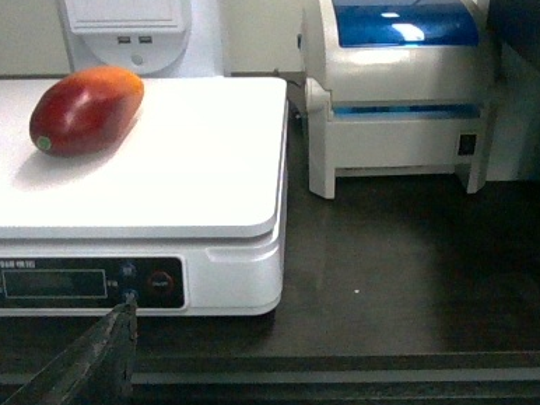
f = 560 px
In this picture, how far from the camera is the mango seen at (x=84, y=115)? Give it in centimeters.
40.7
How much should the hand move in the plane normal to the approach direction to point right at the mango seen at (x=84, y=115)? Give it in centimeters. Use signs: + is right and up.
[-17.5, -8.8]
